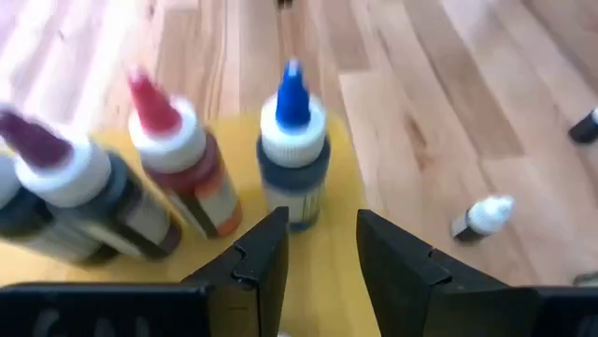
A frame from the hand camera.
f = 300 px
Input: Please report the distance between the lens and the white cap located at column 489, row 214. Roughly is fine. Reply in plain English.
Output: I'd estimate 7 inches.
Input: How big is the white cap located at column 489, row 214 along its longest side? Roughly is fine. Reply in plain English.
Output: Around 1 inch, longest side.
